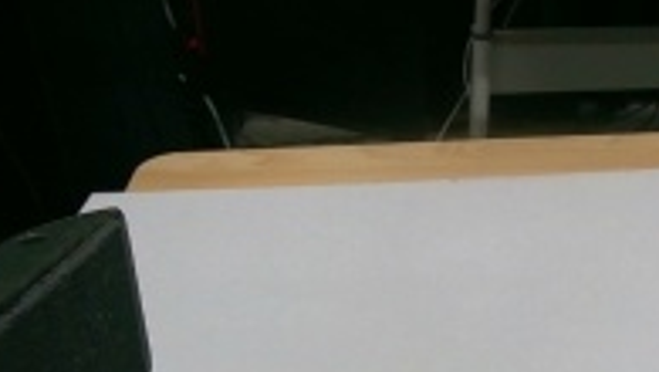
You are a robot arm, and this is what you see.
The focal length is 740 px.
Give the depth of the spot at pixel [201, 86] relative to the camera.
around 219 cm
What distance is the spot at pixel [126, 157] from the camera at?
around 159 cm
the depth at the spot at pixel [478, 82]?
around 180 cm
